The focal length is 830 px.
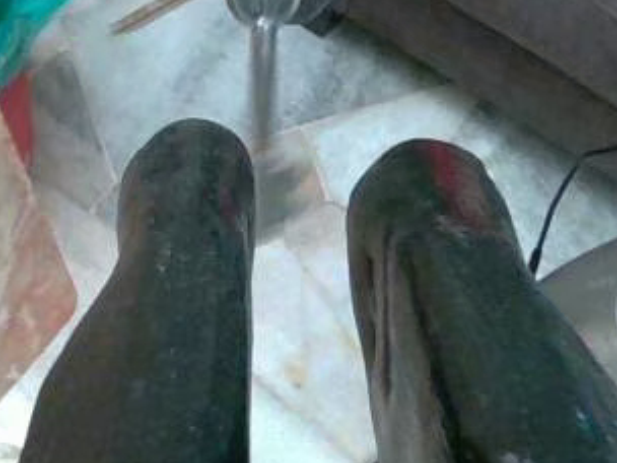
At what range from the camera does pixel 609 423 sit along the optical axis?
0.066 metres

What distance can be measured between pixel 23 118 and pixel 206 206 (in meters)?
0.881

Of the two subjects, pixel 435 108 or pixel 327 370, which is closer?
pixel 327 370

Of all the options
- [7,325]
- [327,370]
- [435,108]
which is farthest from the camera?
[435,108]

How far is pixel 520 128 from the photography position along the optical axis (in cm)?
104.4

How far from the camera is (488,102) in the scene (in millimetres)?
999

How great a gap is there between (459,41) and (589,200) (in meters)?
0.252

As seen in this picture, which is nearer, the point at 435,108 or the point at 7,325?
the point at 7,325

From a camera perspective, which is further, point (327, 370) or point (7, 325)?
point (327, 370)

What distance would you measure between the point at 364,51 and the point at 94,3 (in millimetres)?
369

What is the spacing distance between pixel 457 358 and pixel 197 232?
0.092ft

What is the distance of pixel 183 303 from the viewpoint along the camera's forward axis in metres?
0.071

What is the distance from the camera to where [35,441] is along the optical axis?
66 mm

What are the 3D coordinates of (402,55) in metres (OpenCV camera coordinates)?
(0.123, -0.231, 1.077)

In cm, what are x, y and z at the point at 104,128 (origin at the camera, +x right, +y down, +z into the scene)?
(-25.2, -12.5, 99.0)

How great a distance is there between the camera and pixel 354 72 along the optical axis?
3.474ft

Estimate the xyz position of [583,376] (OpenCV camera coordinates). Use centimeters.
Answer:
(2.1, 1.1, 6.8)

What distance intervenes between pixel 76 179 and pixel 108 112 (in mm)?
99

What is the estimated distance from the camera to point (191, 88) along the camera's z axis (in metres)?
1.025

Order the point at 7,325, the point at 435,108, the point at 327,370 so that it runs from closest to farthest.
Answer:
1. the point at 7,325
2. the point at 327,370
3. the point at 435,108

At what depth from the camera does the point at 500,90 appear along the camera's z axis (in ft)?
3.132

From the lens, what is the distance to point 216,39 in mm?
1060
